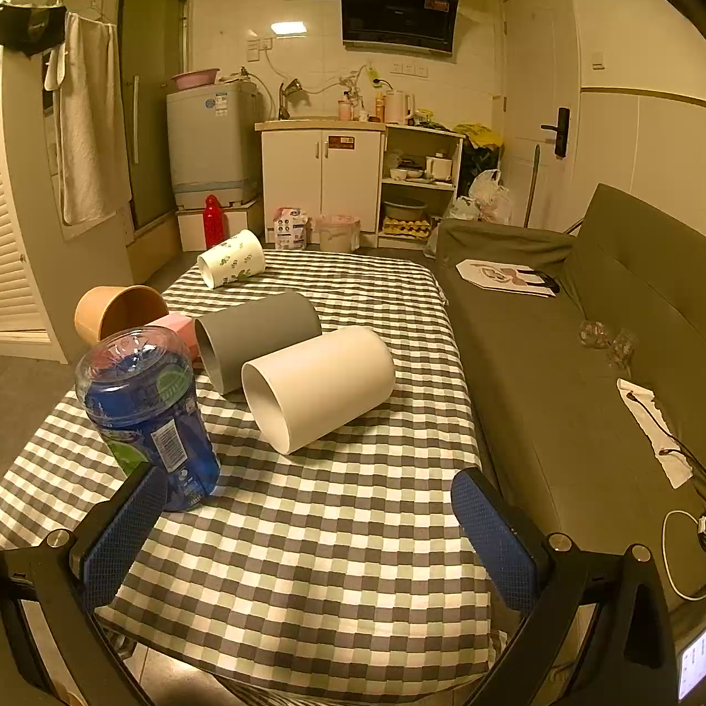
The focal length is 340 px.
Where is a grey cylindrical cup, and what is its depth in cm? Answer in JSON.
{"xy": [255, 339], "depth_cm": 27.2}
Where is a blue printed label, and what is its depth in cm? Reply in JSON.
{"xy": [153, 422], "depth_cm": 16.2}
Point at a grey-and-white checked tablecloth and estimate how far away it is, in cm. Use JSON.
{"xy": [311, 522], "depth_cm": 20.5}
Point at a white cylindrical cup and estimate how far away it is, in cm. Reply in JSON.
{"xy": [319, 386], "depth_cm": 22.4}
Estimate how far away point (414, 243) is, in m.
1.988
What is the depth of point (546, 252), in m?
1.004
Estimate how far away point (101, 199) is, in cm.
110.3
